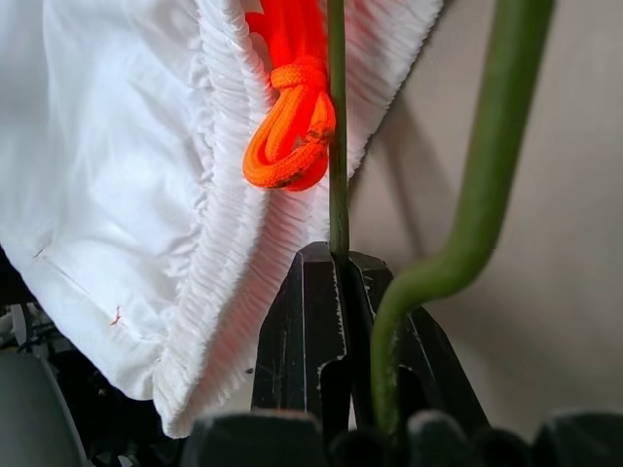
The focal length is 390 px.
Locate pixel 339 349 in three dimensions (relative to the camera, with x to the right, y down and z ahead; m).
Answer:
(0.005, 0.019, 0.060)

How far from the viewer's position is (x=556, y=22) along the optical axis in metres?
0.082

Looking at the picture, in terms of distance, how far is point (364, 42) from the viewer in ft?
0.304

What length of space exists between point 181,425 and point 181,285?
0.176 ft

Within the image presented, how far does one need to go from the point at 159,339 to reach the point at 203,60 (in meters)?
0.109

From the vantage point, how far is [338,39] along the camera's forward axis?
7.9 cm

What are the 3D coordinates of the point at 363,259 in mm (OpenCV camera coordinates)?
(12, 6, 80)

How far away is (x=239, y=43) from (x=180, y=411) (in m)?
0.127

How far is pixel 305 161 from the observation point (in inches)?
2.99

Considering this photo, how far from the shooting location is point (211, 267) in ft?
0.403

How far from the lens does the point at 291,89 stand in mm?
79

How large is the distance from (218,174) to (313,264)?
0.180 ft

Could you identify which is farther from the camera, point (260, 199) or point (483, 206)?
point (260, 199)

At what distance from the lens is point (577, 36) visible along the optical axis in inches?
3.17

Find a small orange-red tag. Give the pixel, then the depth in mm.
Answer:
[292, 126], 77 mm

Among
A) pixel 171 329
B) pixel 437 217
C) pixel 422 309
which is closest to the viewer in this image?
pixel 422 309

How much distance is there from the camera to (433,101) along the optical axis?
9.3 centimetres

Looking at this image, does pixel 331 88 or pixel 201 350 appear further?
pixel 201 350
